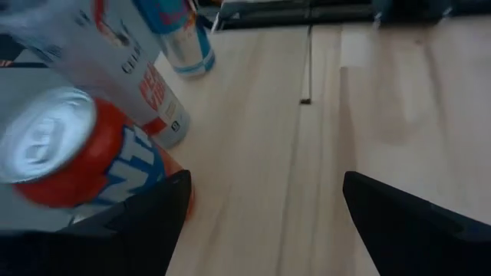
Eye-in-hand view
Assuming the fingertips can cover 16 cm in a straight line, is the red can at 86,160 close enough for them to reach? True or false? True.
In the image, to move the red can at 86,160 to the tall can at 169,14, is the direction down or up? Up.
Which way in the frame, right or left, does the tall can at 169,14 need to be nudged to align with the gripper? Right.
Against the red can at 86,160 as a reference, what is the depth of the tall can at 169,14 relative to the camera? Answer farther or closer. Farther.
